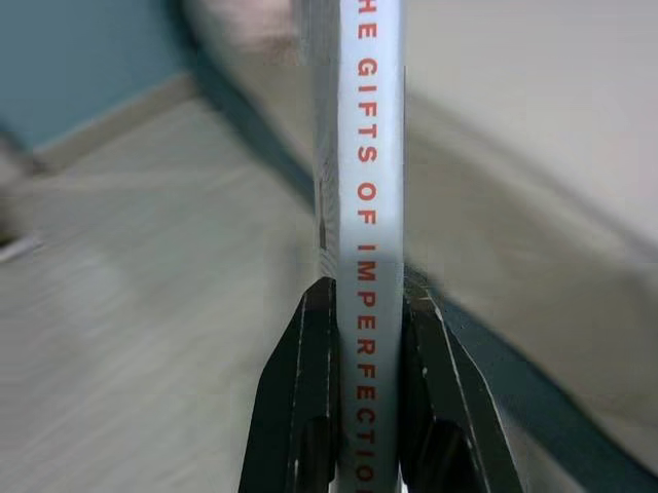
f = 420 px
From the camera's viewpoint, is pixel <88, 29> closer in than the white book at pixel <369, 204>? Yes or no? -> No
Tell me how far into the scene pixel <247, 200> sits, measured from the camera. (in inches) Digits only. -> 37.1
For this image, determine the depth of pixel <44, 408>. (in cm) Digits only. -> 80.2
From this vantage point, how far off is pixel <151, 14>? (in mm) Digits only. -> 914
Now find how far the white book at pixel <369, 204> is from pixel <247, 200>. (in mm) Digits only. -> 897
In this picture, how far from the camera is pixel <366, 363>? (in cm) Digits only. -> 7.3
